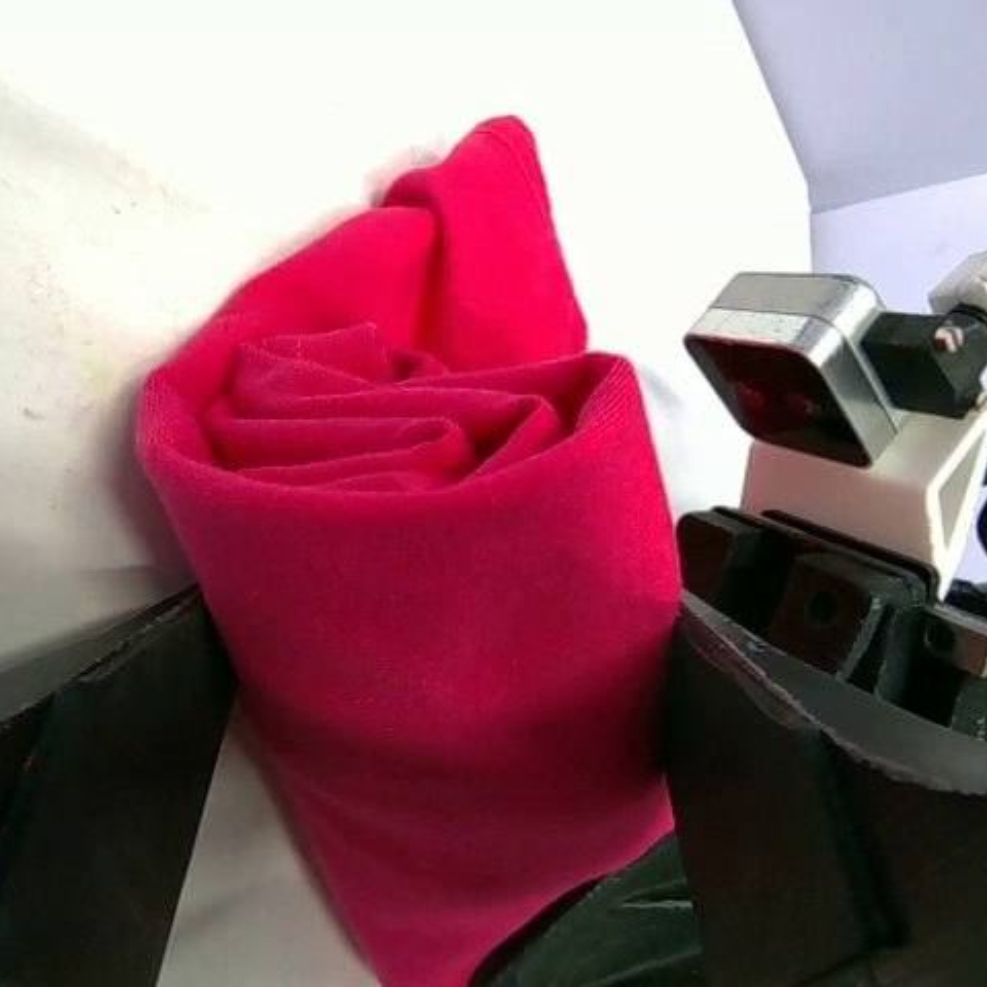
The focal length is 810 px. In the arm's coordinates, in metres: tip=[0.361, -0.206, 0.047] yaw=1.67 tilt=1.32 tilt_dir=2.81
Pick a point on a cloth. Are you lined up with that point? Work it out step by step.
Cloth: at (496, 642)
Spot straight below the gripper: (291, 600)
Offset right in the image: about -0.024 m, ignoring height (the point only appears right of the landing spot because of the viewpoint)
Offset up in the image: about -0.010 m
Image right, in the arm's axes = (cos(yaw), sin(yaw)) = (cos(1.67), sin(1.67)) = (-0.099, 0.995)
Image up, in the arm's axes = (-sin(yaw), cos(yaw)) = (-0.995, -0.099)
Move = offset right * image right + offset up * image up = -0.024 * (-0.099, 0.995) + (-0.010) * (-0.995, -0.099) = (0.012, -0.023) m
Goal = tip + move = (0.361, -0.206) + (0.012, -0.023) = (0.373, -0.229) m
Length of the move = sqrt(0.012^2 + (-0.023)^2) = 0.026 m
Lined up (within 0.02 m)? 0.026 >= 0.02, so no
